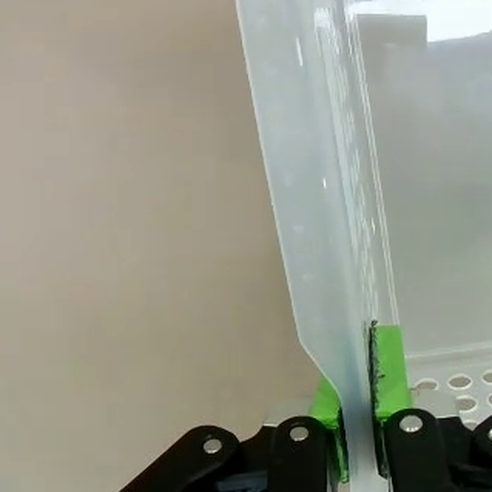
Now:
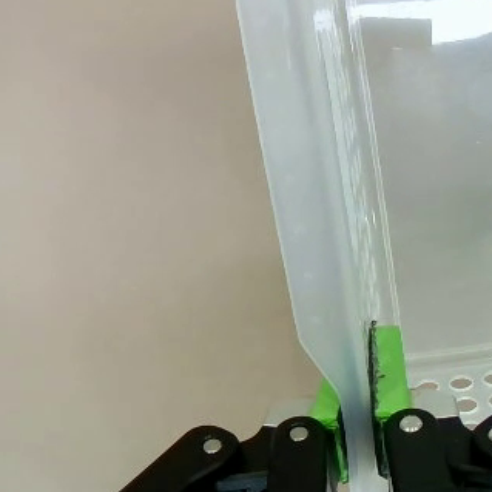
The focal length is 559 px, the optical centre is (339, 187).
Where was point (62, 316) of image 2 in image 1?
[108, 309]
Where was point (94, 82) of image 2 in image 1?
[159, 62]
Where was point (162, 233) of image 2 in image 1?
[228, 222]
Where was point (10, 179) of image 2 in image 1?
[56, 163]
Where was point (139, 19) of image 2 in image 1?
out of view
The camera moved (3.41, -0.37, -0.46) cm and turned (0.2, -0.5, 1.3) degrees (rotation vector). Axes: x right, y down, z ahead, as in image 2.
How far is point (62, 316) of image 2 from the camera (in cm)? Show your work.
Same point in image 1: (108, 309)
Lens distortion: too large to triangulate
Depth ≈ 26.4 cm
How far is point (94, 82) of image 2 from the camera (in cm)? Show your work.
Same point in image 1: (159, 62)
Lens distortion: too large to triangulate
Depth ≈ 23.2 cm
